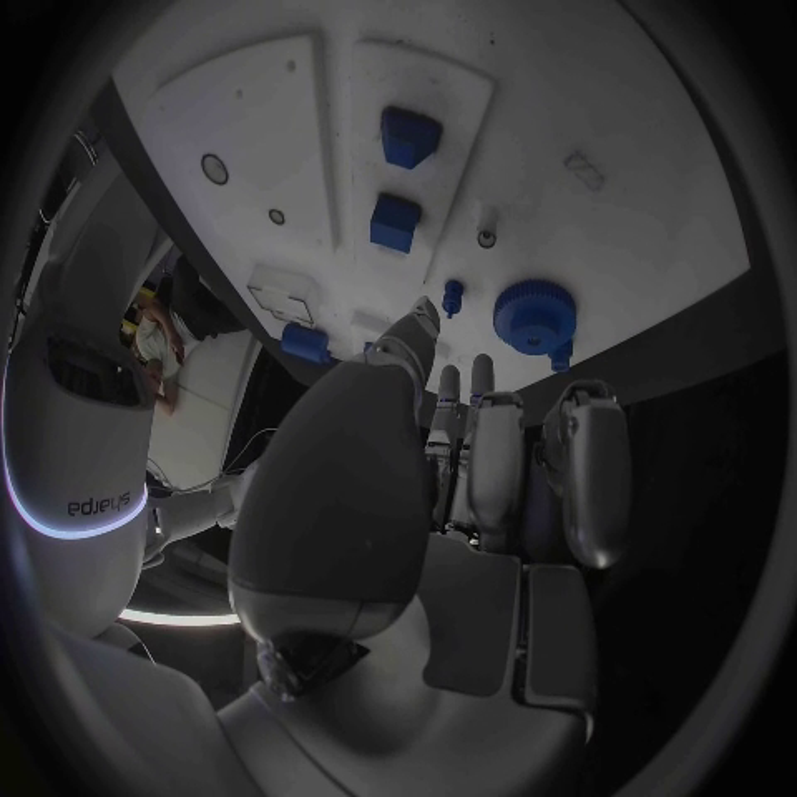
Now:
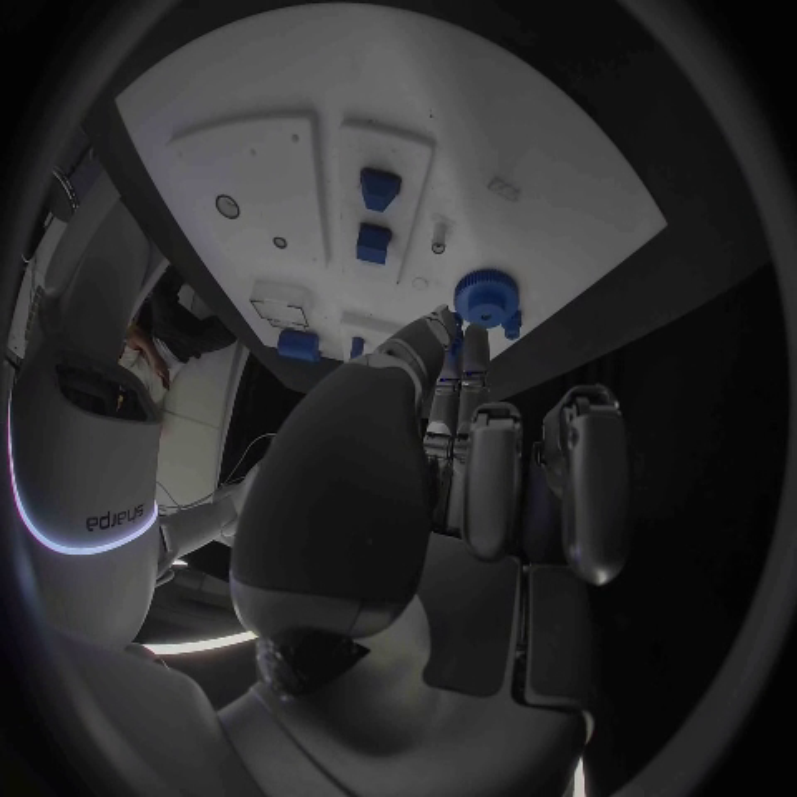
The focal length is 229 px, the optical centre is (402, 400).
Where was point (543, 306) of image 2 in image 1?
[599, 336]
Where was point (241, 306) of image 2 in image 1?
[243, 292]
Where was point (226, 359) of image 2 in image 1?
[242, 342]
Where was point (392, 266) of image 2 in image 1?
[419, 258]
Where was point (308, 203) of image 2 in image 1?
[308, 162]
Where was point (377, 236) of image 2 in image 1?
[401, 213]
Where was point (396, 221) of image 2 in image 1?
[429, 194]
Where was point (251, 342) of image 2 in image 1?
[257, 332]
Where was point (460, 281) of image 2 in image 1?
[507, 290]
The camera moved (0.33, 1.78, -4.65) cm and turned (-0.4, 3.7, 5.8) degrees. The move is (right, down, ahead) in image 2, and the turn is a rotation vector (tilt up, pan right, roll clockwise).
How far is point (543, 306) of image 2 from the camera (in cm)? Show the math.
Match in image 1: (599, 336)
Lens distortion: too large to triangulate
Depth: about 19.6 cm
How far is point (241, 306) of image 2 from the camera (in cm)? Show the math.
Match in image 1: (243, 292)
Lens distortion: too large to triangulate
Depth: about 26.9 cm
